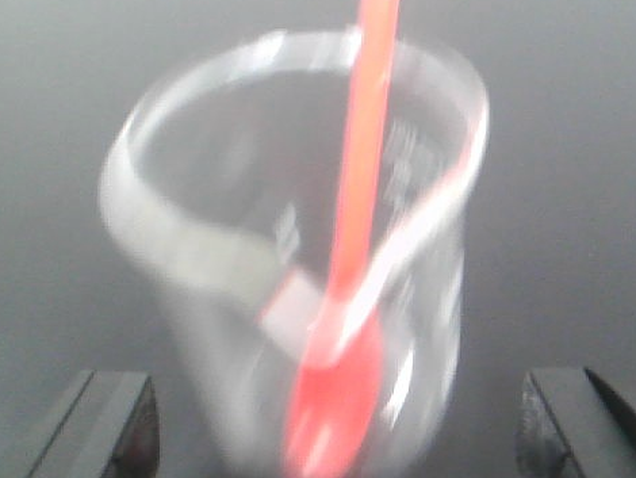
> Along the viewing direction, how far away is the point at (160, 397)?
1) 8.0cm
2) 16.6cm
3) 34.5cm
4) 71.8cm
2
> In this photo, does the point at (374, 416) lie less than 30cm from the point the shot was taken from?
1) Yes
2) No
1
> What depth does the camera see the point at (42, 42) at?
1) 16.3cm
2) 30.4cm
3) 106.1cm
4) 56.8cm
2
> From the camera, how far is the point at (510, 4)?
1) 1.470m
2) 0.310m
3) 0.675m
2
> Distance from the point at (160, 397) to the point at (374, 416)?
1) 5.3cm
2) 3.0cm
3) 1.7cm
1
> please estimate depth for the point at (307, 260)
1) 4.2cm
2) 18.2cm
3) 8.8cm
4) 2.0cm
2
